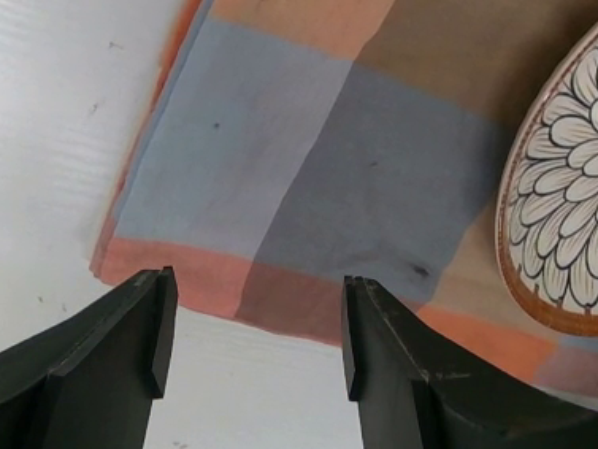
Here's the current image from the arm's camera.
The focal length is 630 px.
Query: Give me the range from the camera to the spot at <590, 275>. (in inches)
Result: Roughly 13.7 inches.
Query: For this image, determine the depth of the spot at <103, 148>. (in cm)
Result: Roughly 25.2 centimetres.
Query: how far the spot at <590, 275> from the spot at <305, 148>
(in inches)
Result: Roughly 7.4 inches.
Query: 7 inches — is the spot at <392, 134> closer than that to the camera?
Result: No.
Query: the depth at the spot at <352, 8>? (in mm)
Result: Roughly 241 millimetres.
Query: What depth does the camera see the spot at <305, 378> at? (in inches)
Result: Roughly 14.1 inches.
